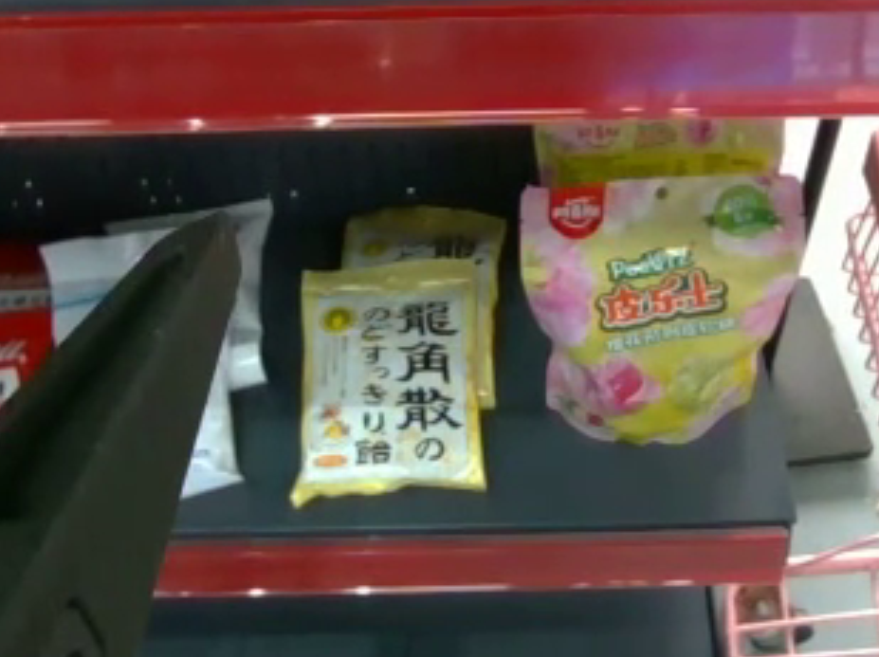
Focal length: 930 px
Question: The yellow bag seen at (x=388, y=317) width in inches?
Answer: 4.8 inches

